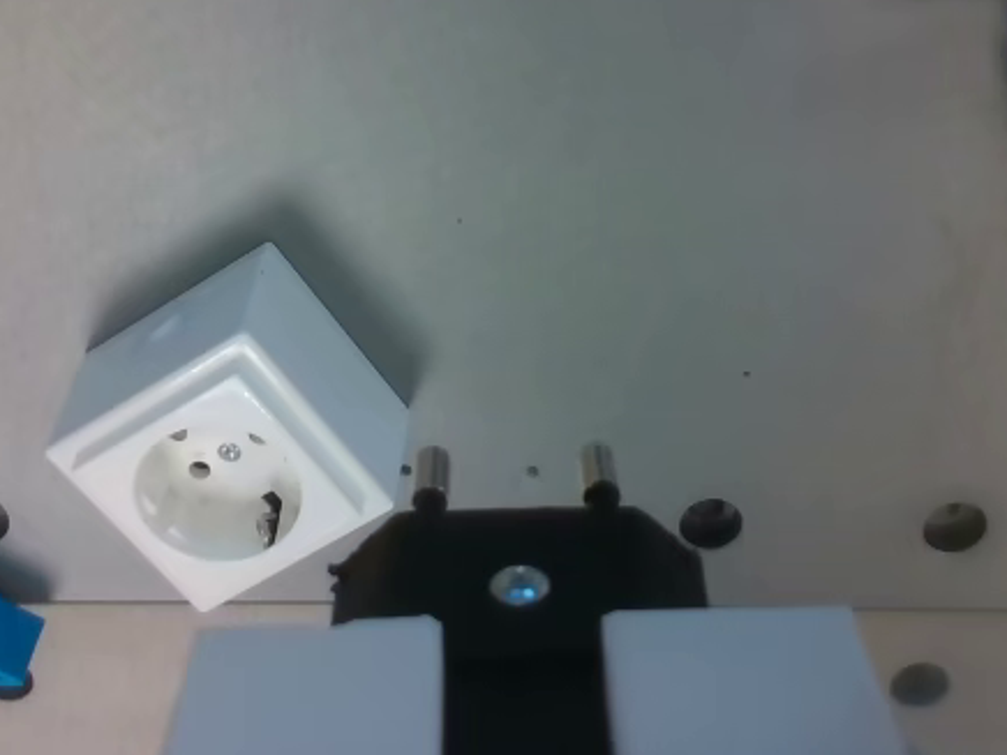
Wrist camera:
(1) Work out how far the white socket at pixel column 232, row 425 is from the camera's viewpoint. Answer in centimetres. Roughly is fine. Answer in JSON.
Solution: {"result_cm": 33}
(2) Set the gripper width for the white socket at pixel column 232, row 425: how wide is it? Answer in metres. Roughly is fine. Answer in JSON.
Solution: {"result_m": 0.07}
